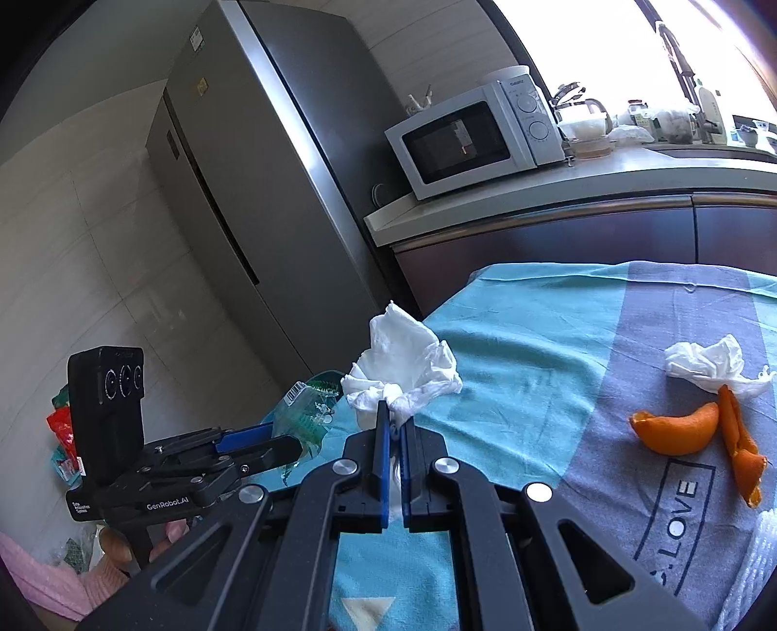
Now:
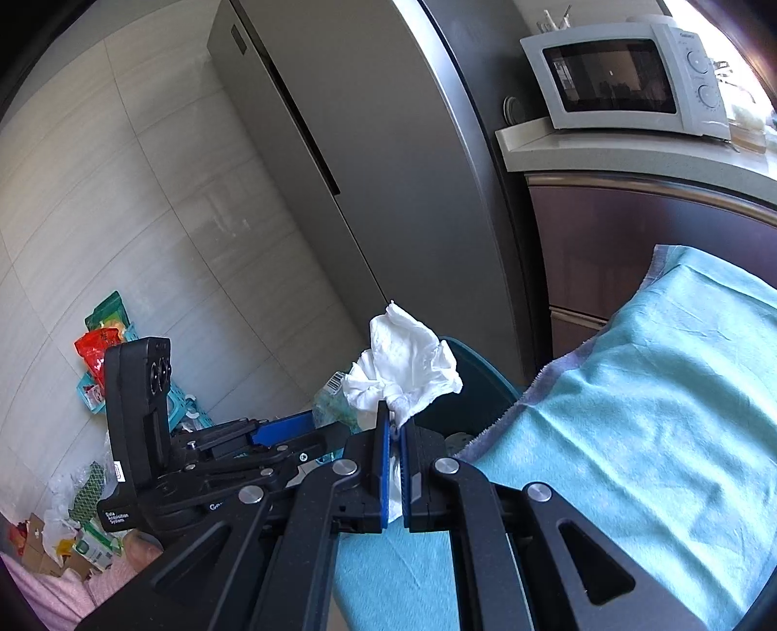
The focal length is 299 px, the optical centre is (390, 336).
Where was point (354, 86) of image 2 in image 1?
[260, 195]
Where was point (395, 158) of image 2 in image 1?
[295, 251]
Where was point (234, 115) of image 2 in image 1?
[169, 214]
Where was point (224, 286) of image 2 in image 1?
[171, 372]
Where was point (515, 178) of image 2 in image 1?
[384, 251]
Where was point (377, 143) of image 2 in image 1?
[281, 240]
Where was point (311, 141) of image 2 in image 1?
[233, 239]
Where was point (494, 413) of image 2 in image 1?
hidden
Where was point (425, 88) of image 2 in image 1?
[308, 194]
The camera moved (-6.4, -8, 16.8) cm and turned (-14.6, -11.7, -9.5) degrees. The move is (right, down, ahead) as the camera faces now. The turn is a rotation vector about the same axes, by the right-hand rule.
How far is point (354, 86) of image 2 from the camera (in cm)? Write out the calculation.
In image 1: (260, 195)
Lens distortion: too large to triangulate
Depth by eye: about 46.6 cm
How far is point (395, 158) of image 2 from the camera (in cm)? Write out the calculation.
In image 1: (295, 251)
Lens distortion: too large to triangulate
Depth by eye: about 55.7 cm
